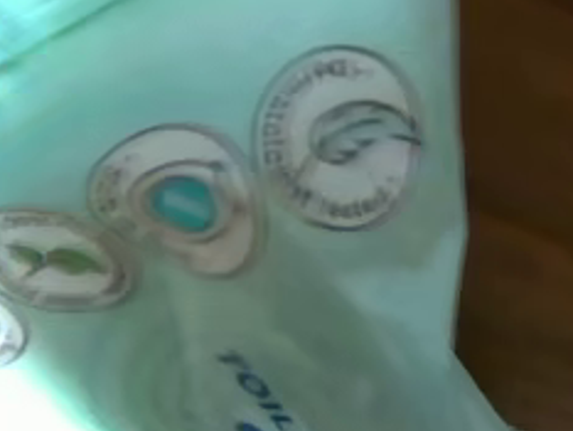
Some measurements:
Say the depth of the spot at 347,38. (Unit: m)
I'd say 0.097 meters.
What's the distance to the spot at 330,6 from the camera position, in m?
The depth is 0.096 meters.
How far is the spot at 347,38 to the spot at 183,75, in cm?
Best guess: 2.0 centimeters.
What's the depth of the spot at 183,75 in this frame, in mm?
94 millimeters.
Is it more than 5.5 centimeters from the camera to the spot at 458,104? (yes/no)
yes
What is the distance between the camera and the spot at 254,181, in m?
Estimated at 0.098 meters.
